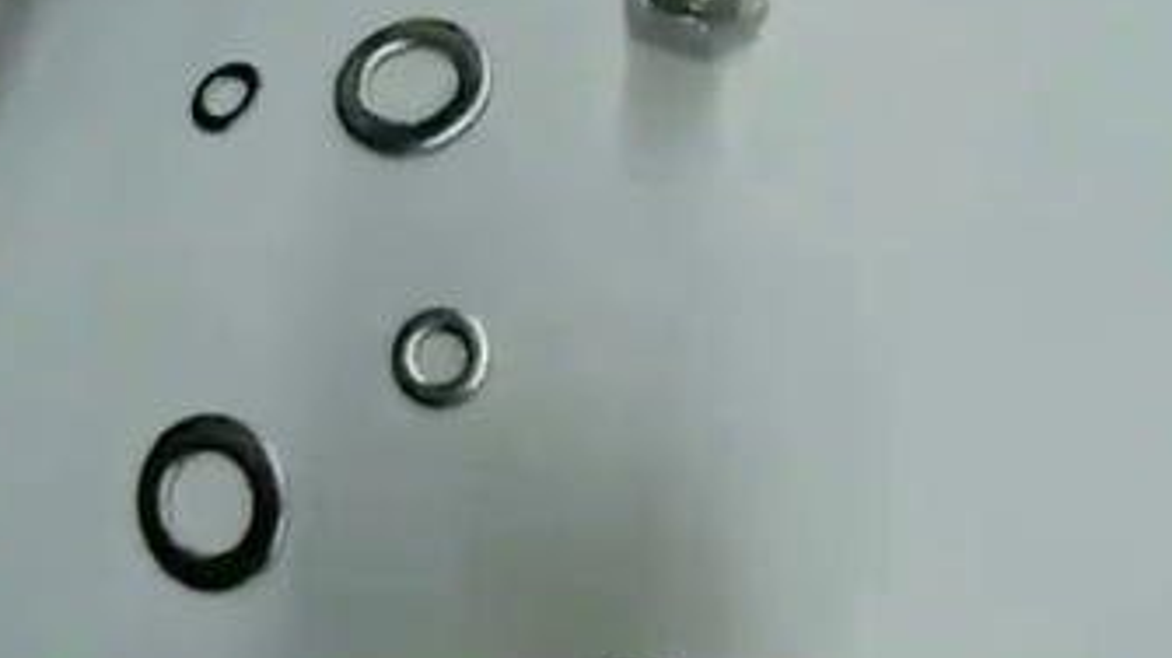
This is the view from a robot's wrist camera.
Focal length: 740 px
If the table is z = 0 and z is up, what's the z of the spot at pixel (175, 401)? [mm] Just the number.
0
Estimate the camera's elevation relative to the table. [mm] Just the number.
140
